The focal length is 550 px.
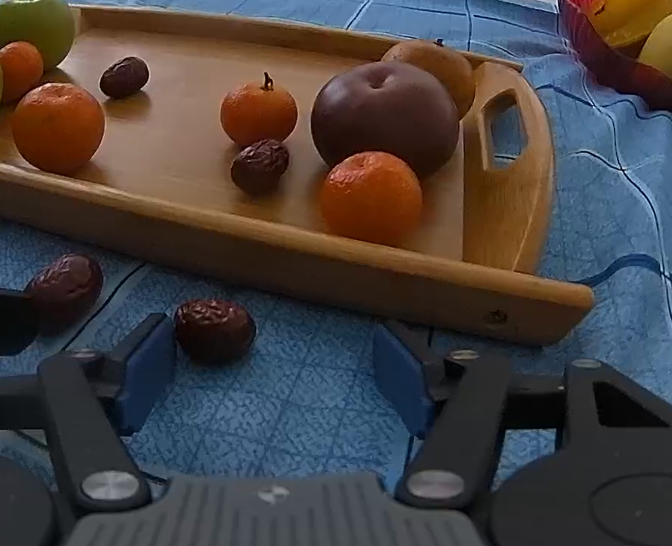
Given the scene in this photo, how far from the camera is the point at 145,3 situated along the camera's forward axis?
47.2 cm

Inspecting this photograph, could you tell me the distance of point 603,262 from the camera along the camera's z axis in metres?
0.219

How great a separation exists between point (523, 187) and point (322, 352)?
4.20 inches

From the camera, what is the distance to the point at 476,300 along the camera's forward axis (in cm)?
17.8

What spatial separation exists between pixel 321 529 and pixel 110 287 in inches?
6.17

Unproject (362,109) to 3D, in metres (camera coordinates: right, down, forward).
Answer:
(0.012, -0.067, 0.222)

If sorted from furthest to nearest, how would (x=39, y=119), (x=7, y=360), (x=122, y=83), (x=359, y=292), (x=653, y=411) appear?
(x=122, y=83)
(x=39, y=119)
(x=359, y=292)
(x=7, y=360)
(x=653, y=411)

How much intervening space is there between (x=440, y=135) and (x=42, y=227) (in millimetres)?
168

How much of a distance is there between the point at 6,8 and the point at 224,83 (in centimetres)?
15.3

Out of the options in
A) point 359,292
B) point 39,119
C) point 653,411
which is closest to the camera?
point 653,411

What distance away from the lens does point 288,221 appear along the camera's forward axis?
22.1 centimetres

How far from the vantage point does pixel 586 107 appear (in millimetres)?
361

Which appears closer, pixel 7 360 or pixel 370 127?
pixel 7 360

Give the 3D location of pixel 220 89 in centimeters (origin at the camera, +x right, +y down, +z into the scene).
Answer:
(-6.8, -10.8, 31.4)

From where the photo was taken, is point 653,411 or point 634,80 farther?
point 634,80

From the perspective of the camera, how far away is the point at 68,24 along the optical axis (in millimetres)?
303

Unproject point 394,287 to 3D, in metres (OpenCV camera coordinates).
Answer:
(0.019, 0.005, 0.181)

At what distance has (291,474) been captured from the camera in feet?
0.463

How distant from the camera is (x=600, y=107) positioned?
0.369 m

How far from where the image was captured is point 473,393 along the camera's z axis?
84mm

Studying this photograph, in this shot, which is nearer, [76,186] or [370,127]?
[76,186]

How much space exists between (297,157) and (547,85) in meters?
0.223
